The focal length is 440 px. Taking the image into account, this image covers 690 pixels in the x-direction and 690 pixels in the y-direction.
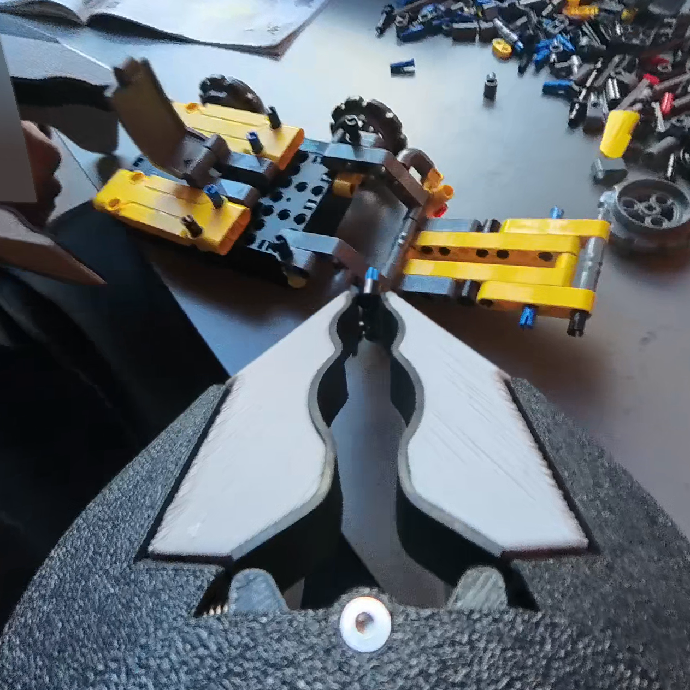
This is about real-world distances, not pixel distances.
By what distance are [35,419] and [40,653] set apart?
21.7 cm

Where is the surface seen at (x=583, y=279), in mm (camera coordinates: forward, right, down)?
(144, 81, -22)

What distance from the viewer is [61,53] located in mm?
220

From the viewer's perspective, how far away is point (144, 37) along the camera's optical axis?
0.34m

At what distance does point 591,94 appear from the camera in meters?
0.23

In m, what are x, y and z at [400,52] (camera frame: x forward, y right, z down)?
(0.289, 0.038, -0.193)

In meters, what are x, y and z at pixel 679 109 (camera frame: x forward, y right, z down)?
(0.220, 0.176, -0.124)

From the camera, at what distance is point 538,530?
2.56 inches

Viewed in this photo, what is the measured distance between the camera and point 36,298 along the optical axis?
1.011 feet

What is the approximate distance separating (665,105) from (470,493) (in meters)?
0.26

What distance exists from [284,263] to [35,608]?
0.414 feet

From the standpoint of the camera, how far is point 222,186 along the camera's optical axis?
0.19 metres

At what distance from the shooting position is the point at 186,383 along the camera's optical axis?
287 mm

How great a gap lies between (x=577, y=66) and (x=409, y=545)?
28.7 centimetres

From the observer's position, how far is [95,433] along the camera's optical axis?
0.25 meters

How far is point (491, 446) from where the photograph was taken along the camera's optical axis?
0.08 m
